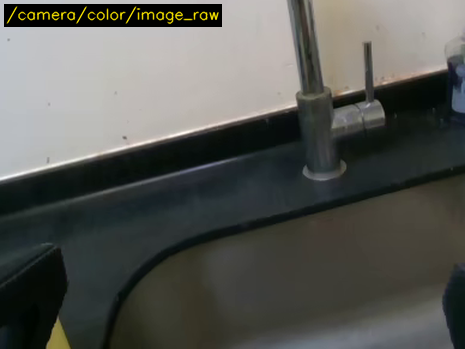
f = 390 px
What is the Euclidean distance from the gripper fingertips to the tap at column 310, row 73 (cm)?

33.3

